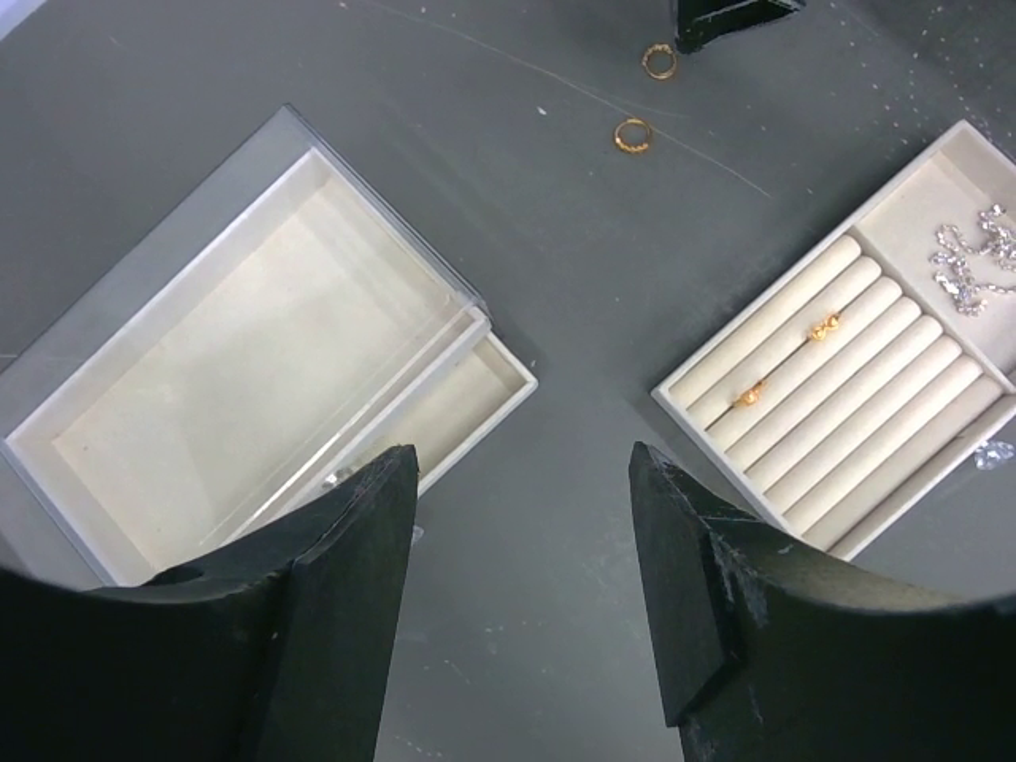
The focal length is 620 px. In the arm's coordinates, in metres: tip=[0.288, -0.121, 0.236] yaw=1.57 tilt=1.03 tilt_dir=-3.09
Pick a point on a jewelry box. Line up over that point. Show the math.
Jewelry box: pixel (862, 377)
Where the gripper would land: (559, 472)
Error right in the image ≈ 0.169 m
Error up in the image ≈ 0.051 m
Image right, in the arm's axes = (cos(yaw), sin(yaw)) = (cos(1.57), sin(1.57)) = (0.001, 1.000)
Image up, in the arm's axes = (-sin(yaw), cos(yaw)) = (-1.000, 0.001)
Move = error right × image right + error up × image up = 0.169 × (0.001, 1.000) + 0.051 × (-1.000, 0.001) = (-0.051, 0.169) m
New position = tip + move = (0.288, -0.121) + (-0.051, 0.169) = (0.237, 0.048) m
Length of the move = √((-0.051)² + 0.169²) = 0.177 m
Lined up to begin with (within 0.02 m)? 0.177 ≥ 0.02, so no
